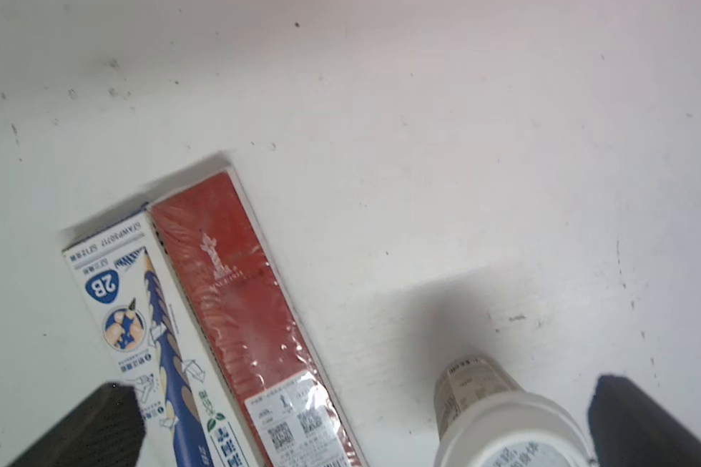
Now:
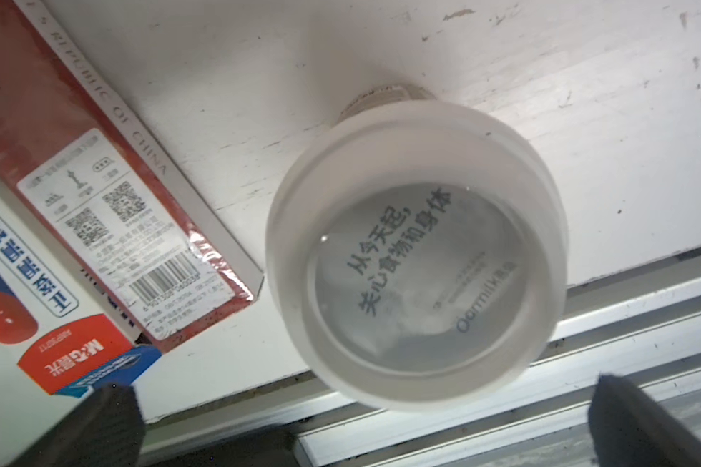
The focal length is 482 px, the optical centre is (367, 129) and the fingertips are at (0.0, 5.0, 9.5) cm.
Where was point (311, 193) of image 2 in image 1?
[469, 442]
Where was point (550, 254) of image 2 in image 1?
out of view
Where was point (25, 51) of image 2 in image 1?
[281, 322]
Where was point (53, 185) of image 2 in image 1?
[268, 404]
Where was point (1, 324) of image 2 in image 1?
out of view
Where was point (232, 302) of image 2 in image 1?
out of view
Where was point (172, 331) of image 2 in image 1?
out of view
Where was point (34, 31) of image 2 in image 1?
[289, 311]
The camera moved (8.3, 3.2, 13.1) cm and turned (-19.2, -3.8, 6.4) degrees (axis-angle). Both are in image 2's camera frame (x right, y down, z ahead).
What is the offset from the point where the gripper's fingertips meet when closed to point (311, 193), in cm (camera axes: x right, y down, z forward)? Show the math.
Same point in image 1: (469, 442)
Lens distortion: small
Without the rotation = (469, 442) rotated by (19.2, 3.8, -6.4) degrees = (509, 238)
Shift in x = 509 − 311 = 198 px
Pixels from centre = 509 − 367 = 142 px
Depth = (focal length × move right − pixels from centre × move ahead) ÷ shift = (482 × 8.3 − 142 × 13.1) ÷ 198 = (4000.6 − 1860.2) ÷ 198 = 2140.4 ÷ 198 = 10.8 cm
Right of the camera = (x − centre x) × depth ÷ focal length = (311 − 367) × 10.8 ÷ 482 = -1.3 cm
Down from the camera = (y − centre y) × depth ÷ focal length = (193 − 129) × 10.8 ÷ 482 = 1.4 cm
From the fingertips = (right, down, depth) − fingertips = (-1.3, 1.4, 10.8) − (0.0, 5.0, 9.5) = (-1.3, -3.6, 1.3) cm
Between the fingers? no
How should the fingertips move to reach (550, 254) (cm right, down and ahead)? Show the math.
Same point in image 1: out of view, so can't triangulate
Depth by eye ≈ 10.7 cm
Right of the camera ≈ 4.1 cm
Down from the camera ≈ 2.6 cm
From the fingertips = (right, down, depth) − fingertips = (4.1, 2.6, 10.7) − (0.0, 5.0, 9.5) = (4.1, -2.4, 1.2) cm
Between the fingers? no
